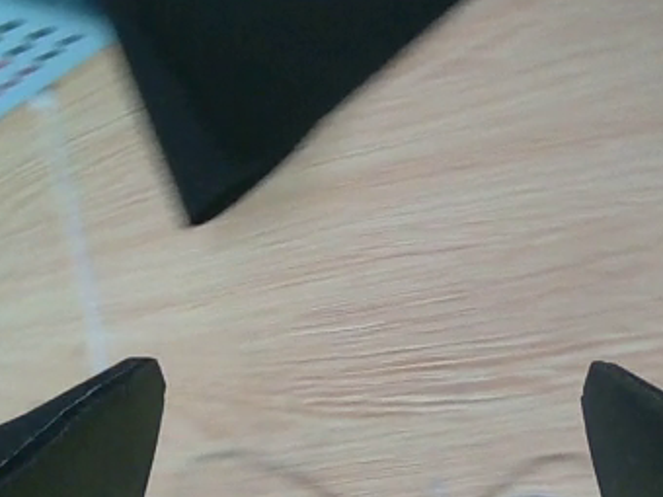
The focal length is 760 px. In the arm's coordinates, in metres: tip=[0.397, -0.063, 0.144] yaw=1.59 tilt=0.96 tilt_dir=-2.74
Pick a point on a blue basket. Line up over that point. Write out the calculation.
Blue basket: pixel (20, 20)
Going straight down, the gripper lands at: (534, 322)
Error right in the image ≈ -0.189 m
Error up in the image ≈ 0.117 m
Image right, in the arm's axes = (cos(yaw), sin(yaw)) = (cos(1.59), sin(1.59)) = (-0.019, 1.000)
Image up, in the arm's axes = (-sin(yaw), cos(yaw)) = (-1.000, -0.019)
Move = error right × image right + error up × image up = -0.189 × (-0.019, 1.000) + 0.117 × (-1.000, -0.019) = (-0.113, -0.191) m
New position = tip + move = (0.397, -0.063) + (-0.113, -0.191) = (0.284, -0.254) m
Length of the move = √((-0.113)² + (-0.191)²) = 0.222 m
Lined up to begin with (within 0.02 m)? 0.222 ≥ 0.02, so no
